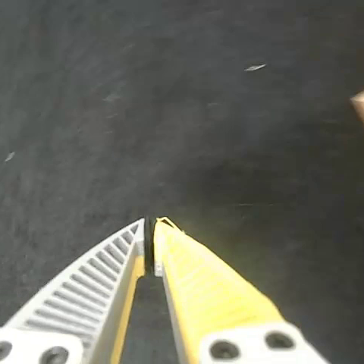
Find which of the desk at (x=83, y=91) and point (x=39, y=315) lies farther from the camera. Reply in plain English. Answer: That's the desk at (x=83, y=91).
In the actual world, point (x=164, y=27) is how far from the desk at (x=83, y=91)? Reply in plain English. Answer: About 0.044 metres apart.
Report the depth value at point (x=127, y=90). Reply in plain English. Answer: Close to 0.148 metres.
